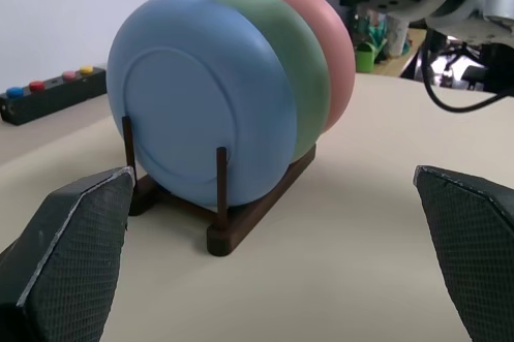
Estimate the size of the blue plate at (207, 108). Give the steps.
Actual size ≈ 17.9 cm
Opposite edges: (145, 4), (260, 196)
Size in pixels = sqrt((260 - 145)^2 + (196 - 4)^2) = 224 px
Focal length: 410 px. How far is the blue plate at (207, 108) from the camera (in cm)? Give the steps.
Depth = focal length * actual size / size in pixels = 410 * 17.9 / 224 = 32.8 cm
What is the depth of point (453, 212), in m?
0.081
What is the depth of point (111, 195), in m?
0.087
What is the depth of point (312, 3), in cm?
39.6
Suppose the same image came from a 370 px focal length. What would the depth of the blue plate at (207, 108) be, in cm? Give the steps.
Depth = focal length * actual size / size in pixels = 370 * 17.9 / 224 = 29.6 cm
